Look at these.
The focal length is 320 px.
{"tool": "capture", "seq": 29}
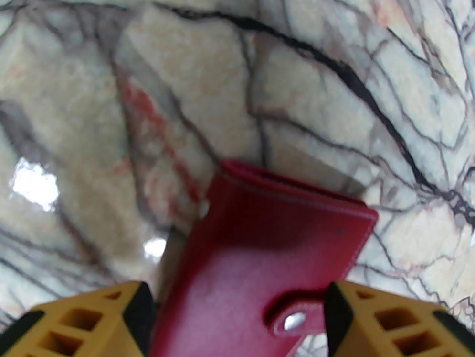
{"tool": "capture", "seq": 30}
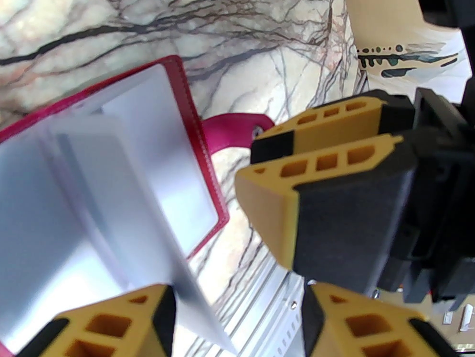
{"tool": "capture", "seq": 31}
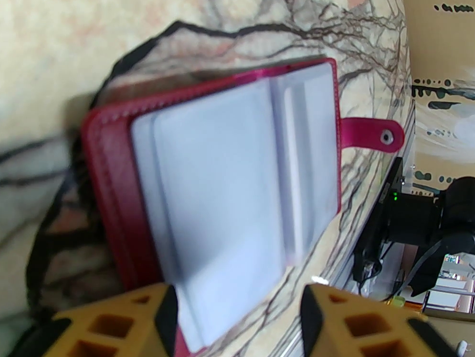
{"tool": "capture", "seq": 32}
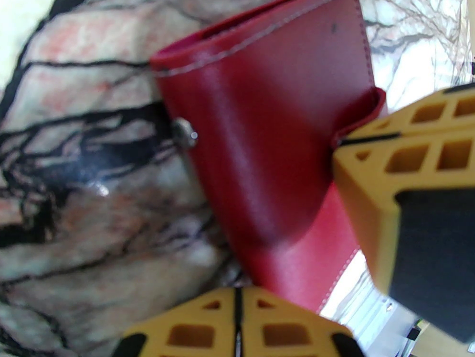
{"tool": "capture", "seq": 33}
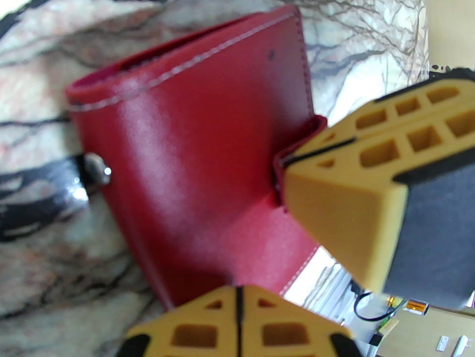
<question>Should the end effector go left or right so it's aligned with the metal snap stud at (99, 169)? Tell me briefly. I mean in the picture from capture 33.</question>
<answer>That's left.</answer>
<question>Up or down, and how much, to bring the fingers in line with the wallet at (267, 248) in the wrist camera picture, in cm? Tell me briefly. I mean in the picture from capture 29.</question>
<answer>Around 0.5 cm up, I think.</answer>
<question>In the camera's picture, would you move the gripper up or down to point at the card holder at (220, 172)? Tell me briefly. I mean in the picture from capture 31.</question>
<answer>That's a move up.</answer>
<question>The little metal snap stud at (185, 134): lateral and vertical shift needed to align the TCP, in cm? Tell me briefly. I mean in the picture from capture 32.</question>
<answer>That's 0.6 cm to the left and 5.5 cm up.</answer>
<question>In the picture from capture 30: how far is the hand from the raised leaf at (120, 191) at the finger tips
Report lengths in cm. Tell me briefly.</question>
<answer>Distance is 4.4 cm.</answer>
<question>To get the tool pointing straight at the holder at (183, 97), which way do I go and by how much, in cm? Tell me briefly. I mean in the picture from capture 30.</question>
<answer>It needs 2.0 cm to the left and 2.7 cm up.</answer>
